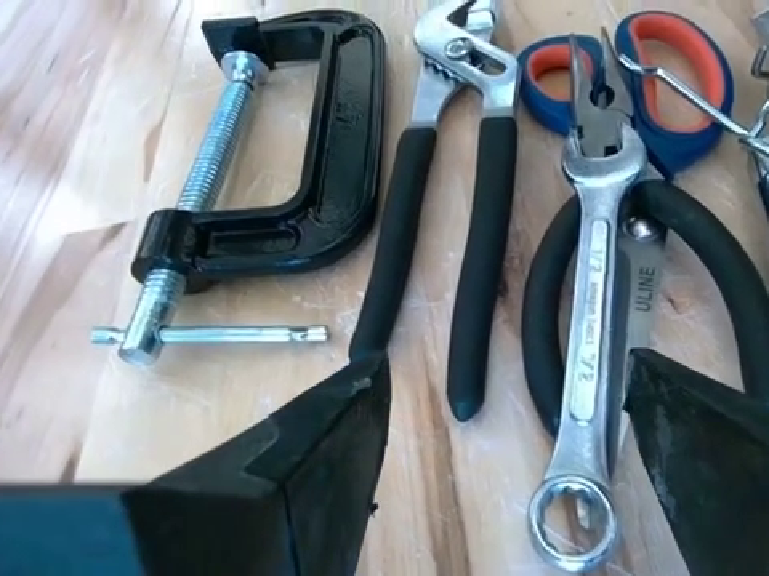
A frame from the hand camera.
<question>From the camera's view, which side of the silver wrench at pixel column 583, row 368 should you push, right or left, to slide it toward the black C-clamp at pixel column 346, row 141?</question>
<answer>Right.</answer>
<question>Which direction, left or right, would you tug the silver wrench at pixel column 583, row 368 to get it farther from the middle of the image?</question>
<answer>Right.</answer>
